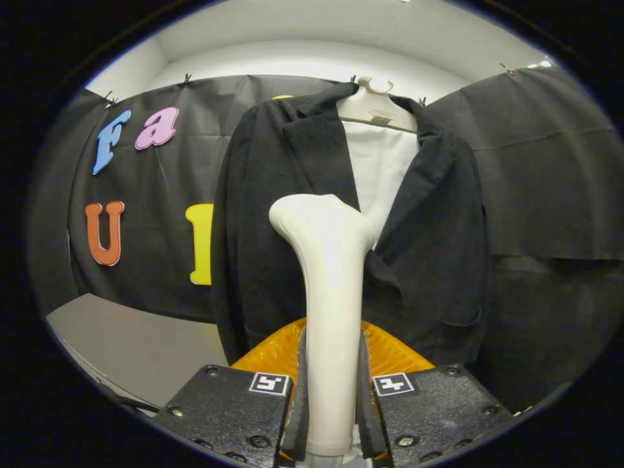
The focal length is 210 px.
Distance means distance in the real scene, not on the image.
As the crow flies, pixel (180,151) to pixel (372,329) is 799 millimetres.
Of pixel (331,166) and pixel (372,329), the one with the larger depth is pixel (331,166).
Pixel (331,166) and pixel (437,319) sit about 263 millimetres from each other.
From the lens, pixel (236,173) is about 233 millimetres away.
